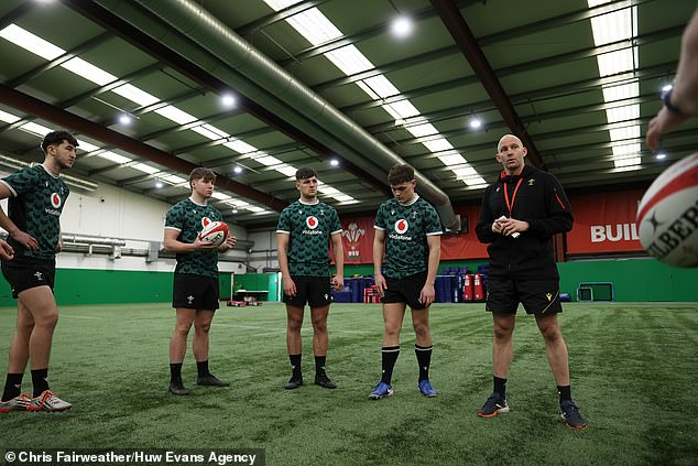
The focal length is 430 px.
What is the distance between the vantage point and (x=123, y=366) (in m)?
4.16

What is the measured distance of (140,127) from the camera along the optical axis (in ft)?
44.2

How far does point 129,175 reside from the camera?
19.2 metres

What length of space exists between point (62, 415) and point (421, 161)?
15.2 meters

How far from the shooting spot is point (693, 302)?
51.9ft

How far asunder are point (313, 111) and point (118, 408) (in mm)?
8819

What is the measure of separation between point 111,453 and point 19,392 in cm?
127

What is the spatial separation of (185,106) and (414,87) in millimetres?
6353

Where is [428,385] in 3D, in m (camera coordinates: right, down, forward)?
(0.57, 1.09, 3.08)

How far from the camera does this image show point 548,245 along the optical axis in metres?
2.55

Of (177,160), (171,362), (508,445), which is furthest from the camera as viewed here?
(177,160)

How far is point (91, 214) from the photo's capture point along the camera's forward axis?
763 inches

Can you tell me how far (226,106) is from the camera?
474 inches

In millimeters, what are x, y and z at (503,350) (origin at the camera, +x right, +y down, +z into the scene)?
(944, 719, 2611)

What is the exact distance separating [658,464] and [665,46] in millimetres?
10261

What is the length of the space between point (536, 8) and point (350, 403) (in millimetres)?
8128

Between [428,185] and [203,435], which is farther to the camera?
[428,185]

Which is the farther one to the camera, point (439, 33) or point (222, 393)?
point (439, 33)

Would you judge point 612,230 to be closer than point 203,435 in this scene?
No

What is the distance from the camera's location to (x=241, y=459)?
1.93 meters

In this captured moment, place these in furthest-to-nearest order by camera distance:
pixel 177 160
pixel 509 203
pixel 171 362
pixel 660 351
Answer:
pixel 177 160, pixel 660 351, pixel 171 362, pixel 509 203

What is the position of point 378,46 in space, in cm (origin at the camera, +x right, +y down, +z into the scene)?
(62, -395, 908)

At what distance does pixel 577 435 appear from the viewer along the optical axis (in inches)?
85.1
